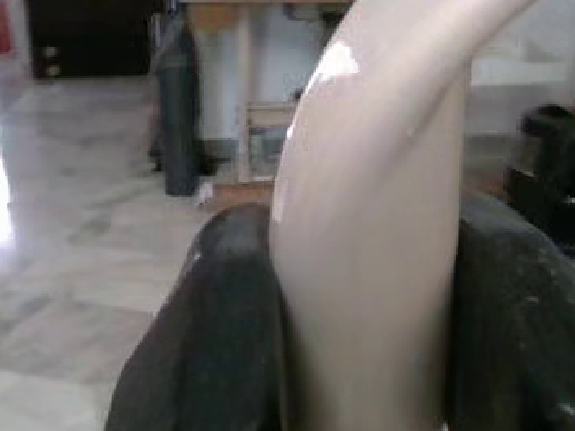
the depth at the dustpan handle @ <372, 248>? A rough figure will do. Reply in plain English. Roughly 7 cm from the viewpoint.
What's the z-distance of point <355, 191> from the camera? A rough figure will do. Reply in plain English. The camera is 7 cm from point <355, 191>.
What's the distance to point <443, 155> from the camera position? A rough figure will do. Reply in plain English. I'd say 7 cm.
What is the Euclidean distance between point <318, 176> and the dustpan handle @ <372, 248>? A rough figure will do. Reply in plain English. Close to 1 cm.
